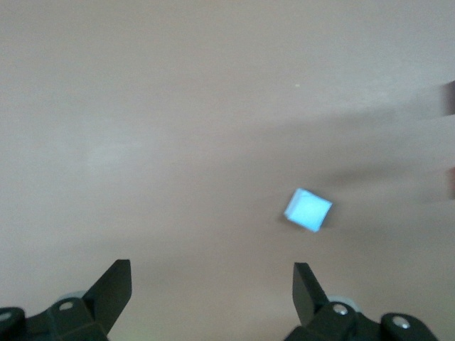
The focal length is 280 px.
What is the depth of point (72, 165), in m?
0.61
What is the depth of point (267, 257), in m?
0.59
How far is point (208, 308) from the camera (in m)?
0.61
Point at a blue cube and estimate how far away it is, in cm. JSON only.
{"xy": [308, 210], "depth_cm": 55.2}
